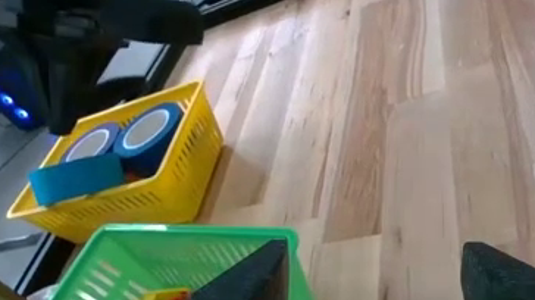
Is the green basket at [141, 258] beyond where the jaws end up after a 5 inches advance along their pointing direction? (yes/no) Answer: yes
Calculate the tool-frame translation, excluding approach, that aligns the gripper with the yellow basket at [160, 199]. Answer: left 5.3 inches, down 2.6 inches
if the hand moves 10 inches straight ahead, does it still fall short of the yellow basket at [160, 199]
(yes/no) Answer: no
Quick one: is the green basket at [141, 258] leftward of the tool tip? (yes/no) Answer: yes
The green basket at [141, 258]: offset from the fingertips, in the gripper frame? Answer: left 5.3 inches, down 3.5 inches, forward 6.8 inches
